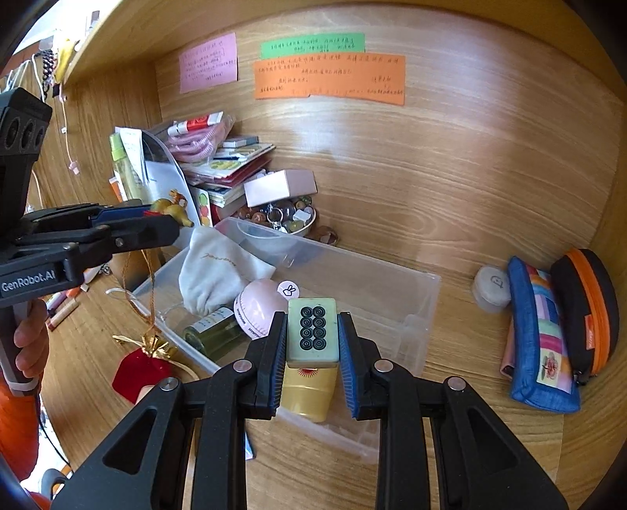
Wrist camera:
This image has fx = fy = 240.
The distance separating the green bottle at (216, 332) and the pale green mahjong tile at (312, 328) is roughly 5 in.
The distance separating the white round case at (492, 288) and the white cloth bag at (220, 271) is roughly 13 in.
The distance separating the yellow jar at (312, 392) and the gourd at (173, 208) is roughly 7 in.
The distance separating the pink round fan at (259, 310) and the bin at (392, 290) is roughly 5 in.
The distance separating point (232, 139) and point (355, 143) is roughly 7 in.
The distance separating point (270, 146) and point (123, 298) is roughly 13 in.
